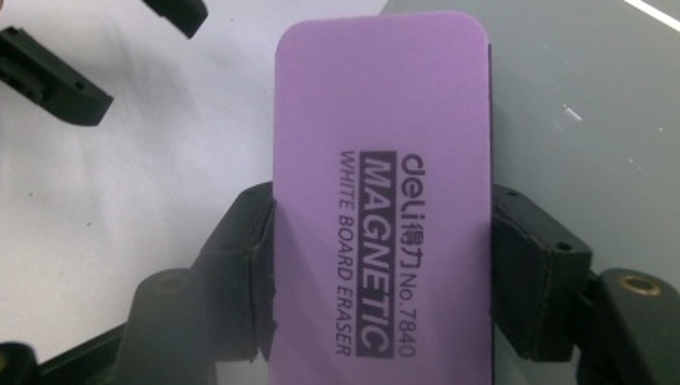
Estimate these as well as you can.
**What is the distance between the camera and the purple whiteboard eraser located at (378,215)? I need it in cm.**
8.3 centimeters

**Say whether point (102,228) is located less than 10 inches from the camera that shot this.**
yes

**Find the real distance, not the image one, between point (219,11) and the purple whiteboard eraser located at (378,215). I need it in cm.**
31.3 centimeters

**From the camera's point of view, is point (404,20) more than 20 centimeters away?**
no

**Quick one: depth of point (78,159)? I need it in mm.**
202 millimeters

